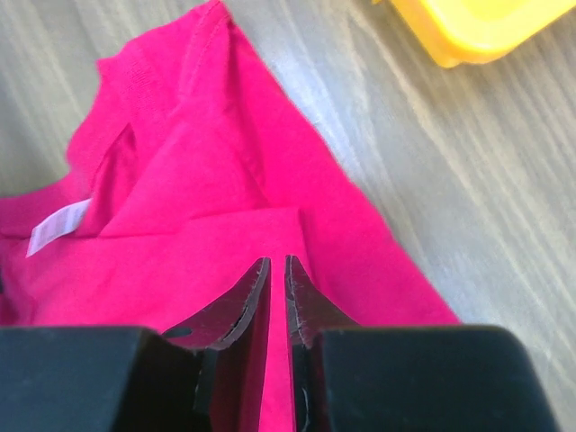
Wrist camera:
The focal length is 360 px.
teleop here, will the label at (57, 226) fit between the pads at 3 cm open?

Yes

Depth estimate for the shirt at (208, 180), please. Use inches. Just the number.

7.6

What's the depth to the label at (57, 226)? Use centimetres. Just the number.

19.9

